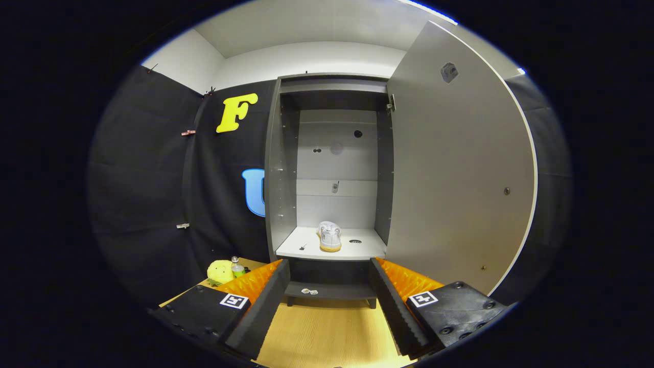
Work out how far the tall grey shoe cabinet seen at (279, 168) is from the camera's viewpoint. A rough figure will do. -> 49 centimeters from the camera.
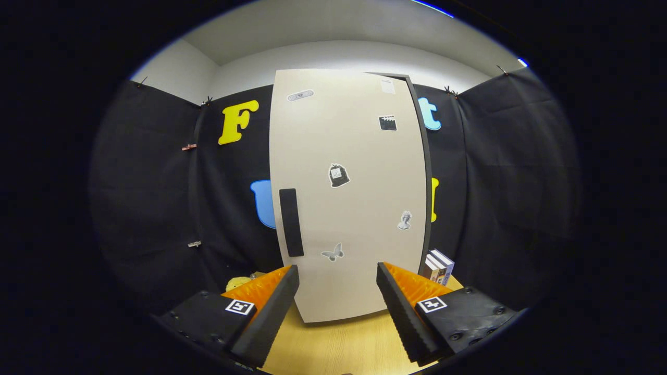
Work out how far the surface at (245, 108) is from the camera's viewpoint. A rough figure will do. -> 76 centimeters from the camera.
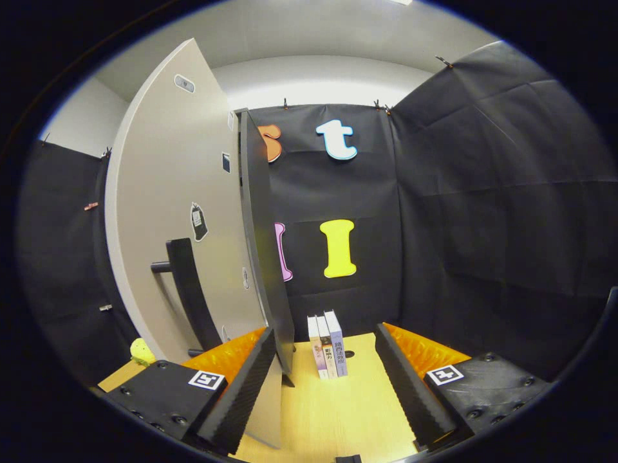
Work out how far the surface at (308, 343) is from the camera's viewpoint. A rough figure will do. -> 79 centimeters from the camera.
